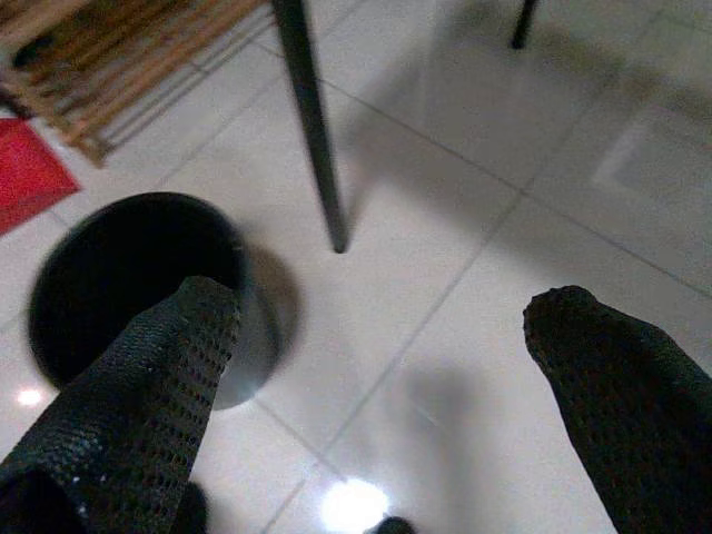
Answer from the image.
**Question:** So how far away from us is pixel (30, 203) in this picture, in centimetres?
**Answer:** Estimated at 82.4 cm.

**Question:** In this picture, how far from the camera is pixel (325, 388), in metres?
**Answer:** Close to 0.677 m.

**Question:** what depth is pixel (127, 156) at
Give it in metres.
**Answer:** Looks like 0.856 m.

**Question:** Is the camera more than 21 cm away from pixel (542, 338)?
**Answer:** No.

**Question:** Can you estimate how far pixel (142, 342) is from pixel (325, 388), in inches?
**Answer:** It's about 24.9 in.

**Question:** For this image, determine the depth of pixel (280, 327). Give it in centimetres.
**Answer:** Maybe 71.4 cm.

